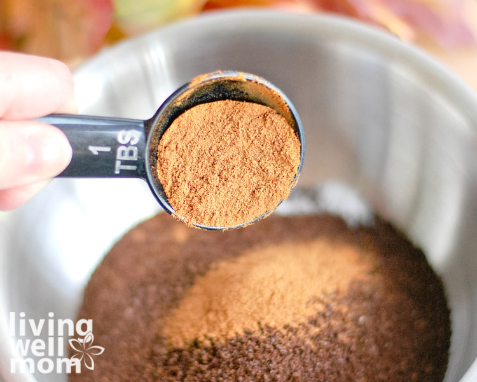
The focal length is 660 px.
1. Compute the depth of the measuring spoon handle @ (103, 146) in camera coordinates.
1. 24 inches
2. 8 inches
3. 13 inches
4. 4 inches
2
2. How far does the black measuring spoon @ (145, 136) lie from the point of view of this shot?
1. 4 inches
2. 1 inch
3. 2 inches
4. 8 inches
4
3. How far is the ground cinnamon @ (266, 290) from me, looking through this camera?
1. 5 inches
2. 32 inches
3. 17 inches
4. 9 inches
4
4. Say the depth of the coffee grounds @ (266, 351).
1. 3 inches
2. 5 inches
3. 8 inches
3
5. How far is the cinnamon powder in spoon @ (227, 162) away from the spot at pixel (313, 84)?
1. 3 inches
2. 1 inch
1
